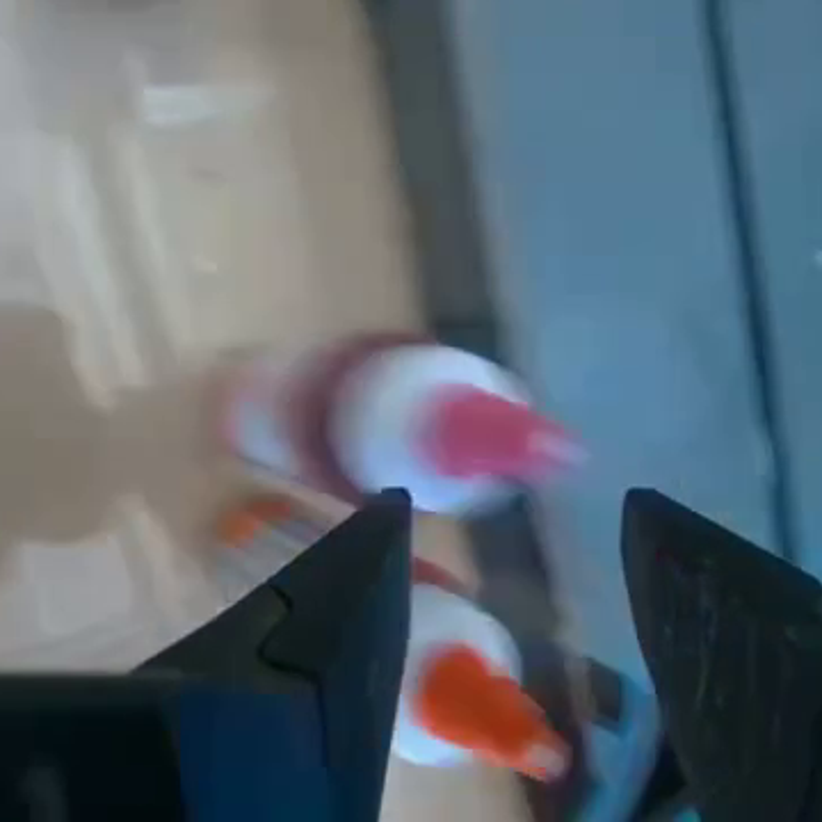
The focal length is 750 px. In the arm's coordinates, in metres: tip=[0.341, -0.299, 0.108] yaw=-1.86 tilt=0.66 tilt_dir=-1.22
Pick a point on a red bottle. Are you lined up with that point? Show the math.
Red bottle: pixel (393, 428)
Spot straight below the gripper: (252, 486)
Gap right in the picture ≈ 0.003 m
Gap up in the picture ≈ 0.017 m
Picture right, in the arm's axes = (cos(yaw), sin(yaw)) = (cos(-1.86), sin(-1.86)) = (-0.285, -0.958)
Picture up, in the arm's axes = (-sin(yaw), cos(yaw)) = (0.958, -0.285)
Move = gap right × picture right + gap up × picture up = 0.003 × (-0.285, -0.958) + 0.017 × (0.958, -0.285) = (0.015, -0.008) m
New position = tip + move = (0.341, -0.299) + (0.015, -0.008) = (0.356, -0.307) m
Length of the move = √(0.015² + (-0.008)²) = 0.017 m
Lined up (within 0.02 m)? 0.017 < 0.02, so yes
